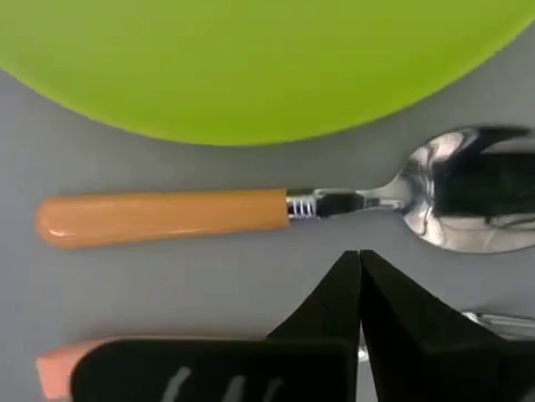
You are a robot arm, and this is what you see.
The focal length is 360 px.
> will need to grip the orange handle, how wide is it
16 mm
